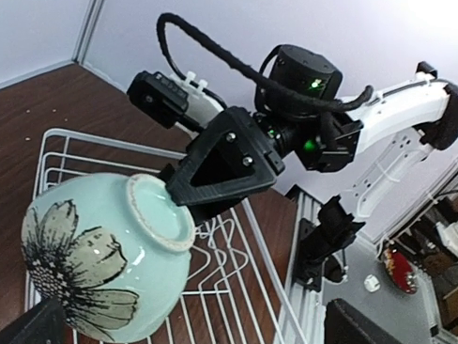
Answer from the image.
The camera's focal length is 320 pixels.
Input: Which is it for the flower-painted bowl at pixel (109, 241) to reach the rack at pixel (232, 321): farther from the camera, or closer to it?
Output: farther
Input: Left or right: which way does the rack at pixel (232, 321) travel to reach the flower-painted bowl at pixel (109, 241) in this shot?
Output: left
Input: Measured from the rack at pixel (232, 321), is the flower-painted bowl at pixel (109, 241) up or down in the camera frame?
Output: up
